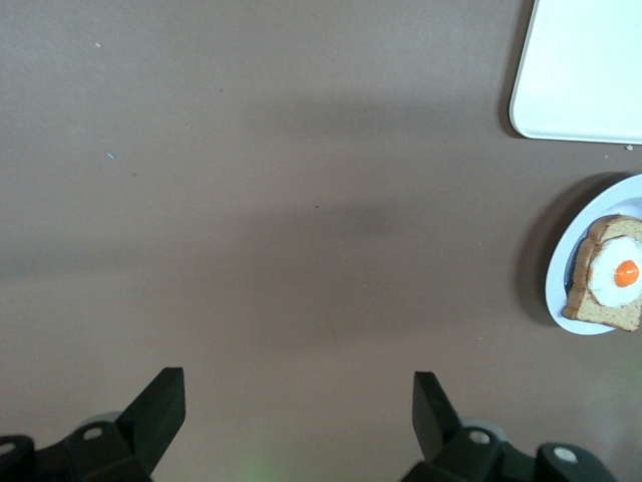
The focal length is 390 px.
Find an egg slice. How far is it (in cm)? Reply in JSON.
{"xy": [614, 270], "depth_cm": 47.1}
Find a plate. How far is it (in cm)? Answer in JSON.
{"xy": [623, 198], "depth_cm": 44.9}
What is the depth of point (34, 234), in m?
0.342
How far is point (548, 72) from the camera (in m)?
0.394
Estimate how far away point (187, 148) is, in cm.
34.5
